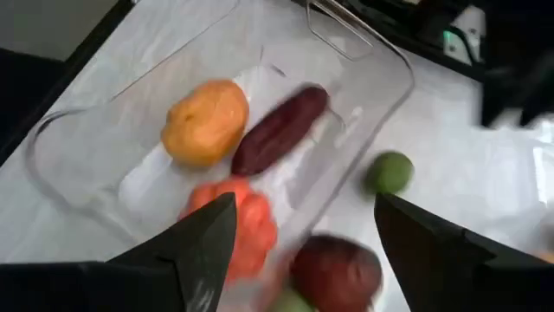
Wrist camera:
If the camera were level and pointing due south, would the green fruit at [389, 172] be toward the east or west? -> west
Hit the green fruit at [389, 172] sideways toward the farthest side edge of the frame. Which way is that, right or left? -> left
